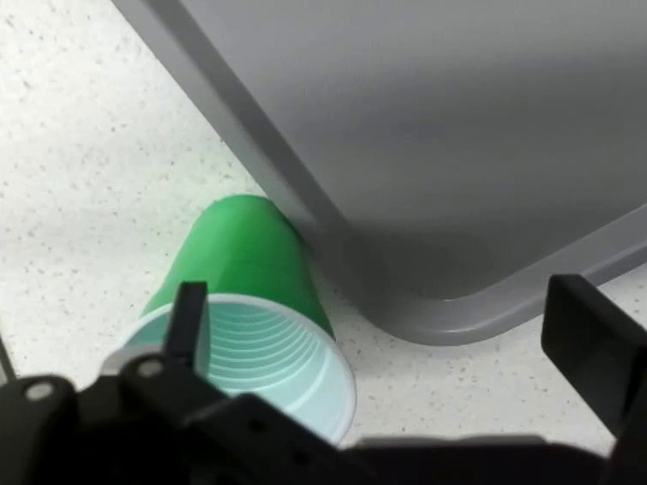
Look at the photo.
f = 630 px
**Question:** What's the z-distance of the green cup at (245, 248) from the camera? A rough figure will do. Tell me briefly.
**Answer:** 10 inches or so.

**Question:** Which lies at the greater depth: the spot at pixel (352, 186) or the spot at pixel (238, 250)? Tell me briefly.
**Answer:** The spot at pixel (352, 186) is further away.

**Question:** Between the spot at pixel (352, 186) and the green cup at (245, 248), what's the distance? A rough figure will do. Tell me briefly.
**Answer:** That's roughly 3 inches.

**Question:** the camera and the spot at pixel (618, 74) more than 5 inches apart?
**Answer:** yes

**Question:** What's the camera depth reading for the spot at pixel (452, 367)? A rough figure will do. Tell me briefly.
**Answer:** The spot at pixel (452, 367) sits about 15 inches away.

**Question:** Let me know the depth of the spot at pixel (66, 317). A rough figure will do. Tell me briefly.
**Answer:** 14 inches or so.

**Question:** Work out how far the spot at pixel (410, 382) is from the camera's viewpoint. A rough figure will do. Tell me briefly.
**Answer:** 15 inches.

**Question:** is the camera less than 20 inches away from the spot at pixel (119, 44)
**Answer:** yes

